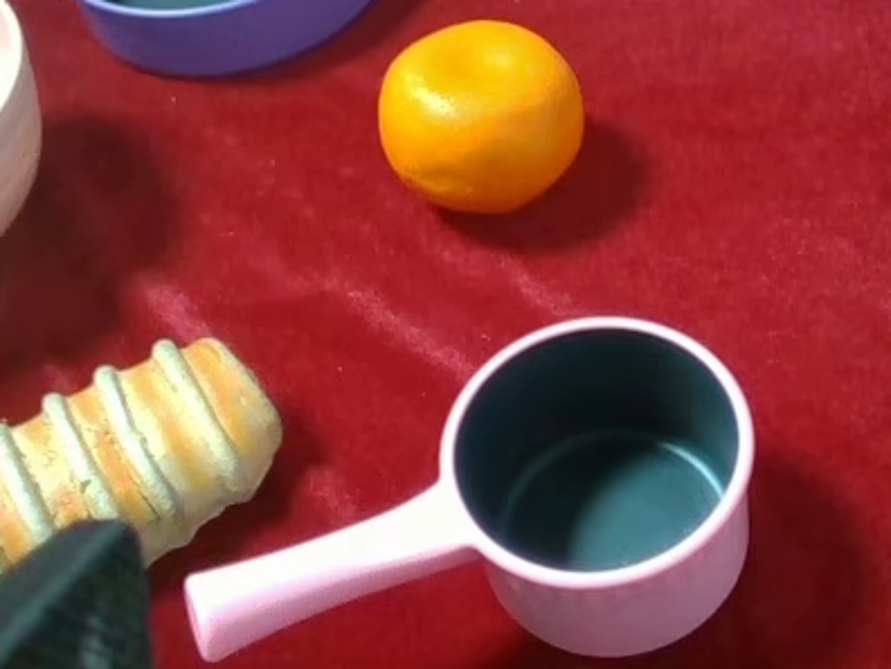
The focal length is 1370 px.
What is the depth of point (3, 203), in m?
0.487
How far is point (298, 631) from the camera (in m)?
0.408
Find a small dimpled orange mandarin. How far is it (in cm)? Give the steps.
Pixel: (482, 109)
Endpoints: (379, 117), (583, 117)
Size in pixels = 583 − 379 = 204 px
Real size ≈ 7.3 cm
Distance = focal length × real size / size in pixels = 1370 × 7.3 / 204 = 49.0 cm
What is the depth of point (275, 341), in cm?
48.0
